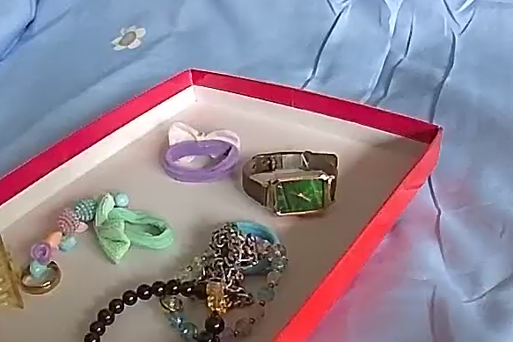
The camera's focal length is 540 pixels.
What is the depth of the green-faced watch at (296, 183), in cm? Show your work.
True size ≈ 5.3 cm
Edge pixels: (242, 183), (335, 183)
Size in pixels = 335 - 242 = 93 px
Depth = focal length × true size / size in pixels = 540 × 5.3 / 93 = 30.8 cm
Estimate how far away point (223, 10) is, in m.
0.59
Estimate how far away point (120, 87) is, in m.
0.53
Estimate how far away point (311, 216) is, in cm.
29.8
